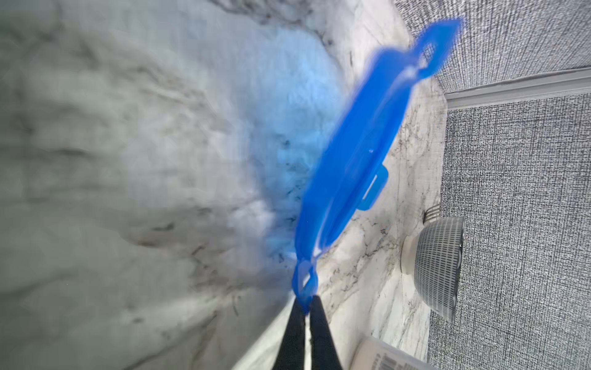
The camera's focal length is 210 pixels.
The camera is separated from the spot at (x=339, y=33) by 10 cm.
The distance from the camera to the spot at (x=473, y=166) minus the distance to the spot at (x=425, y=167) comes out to 21 cm.
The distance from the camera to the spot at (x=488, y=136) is 51 cm.
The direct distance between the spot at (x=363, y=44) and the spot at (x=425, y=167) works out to 26 cm.
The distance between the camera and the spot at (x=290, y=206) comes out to 9 cm.
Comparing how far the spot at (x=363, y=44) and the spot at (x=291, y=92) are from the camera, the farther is the spot at (x=363, y=44).
